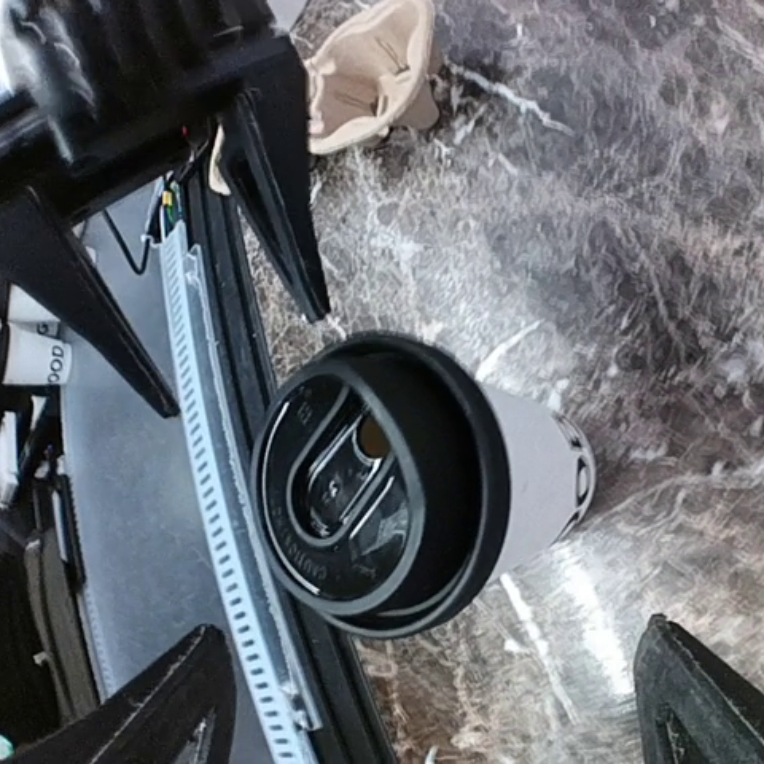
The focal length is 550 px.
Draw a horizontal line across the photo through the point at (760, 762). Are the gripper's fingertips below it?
No.
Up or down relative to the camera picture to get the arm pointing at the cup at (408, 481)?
Up.
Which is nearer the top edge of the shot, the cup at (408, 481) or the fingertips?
The cup at (408, 481).
